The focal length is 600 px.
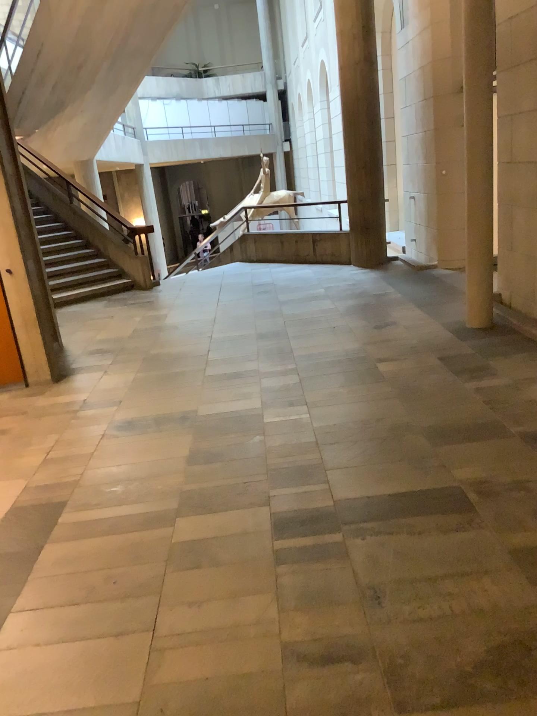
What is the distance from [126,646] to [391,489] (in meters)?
1.39

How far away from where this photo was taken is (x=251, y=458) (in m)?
3.36

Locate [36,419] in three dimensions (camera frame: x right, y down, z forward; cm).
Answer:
(-169, 51, 436)

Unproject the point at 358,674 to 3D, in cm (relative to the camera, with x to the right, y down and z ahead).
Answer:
(28, 101, 186)

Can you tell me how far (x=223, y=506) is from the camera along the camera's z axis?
9.52 feet

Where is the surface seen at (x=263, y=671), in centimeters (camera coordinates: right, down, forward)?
(-1, 103, 191)

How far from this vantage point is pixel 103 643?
2.11m

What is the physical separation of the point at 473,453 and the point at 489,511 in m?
0.55

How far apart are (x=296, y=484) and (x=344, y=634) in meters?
1.05

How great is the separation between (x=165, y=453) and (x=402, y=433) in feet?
4.60

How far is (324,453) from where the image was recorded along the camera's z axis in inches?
130

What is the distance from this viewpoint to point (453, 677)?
5.93ft

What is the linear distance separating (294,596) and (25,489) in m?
1.81

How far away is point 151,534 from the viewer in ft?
9.00

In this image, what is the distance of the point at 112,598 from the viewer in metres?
2.34

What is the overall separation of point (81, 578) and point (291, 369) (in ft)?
8.39

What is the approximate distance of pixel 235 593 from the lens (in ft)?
7.48

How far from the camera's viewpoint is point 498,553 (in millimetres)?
2318
